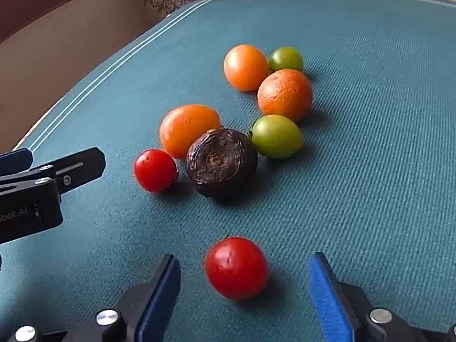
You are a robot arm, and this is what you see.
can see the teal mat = YES.
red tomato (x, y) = 236,268
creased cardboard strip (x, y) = Not in view.
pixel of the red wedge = Can't see any red wedge.
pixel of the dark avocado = 222,161
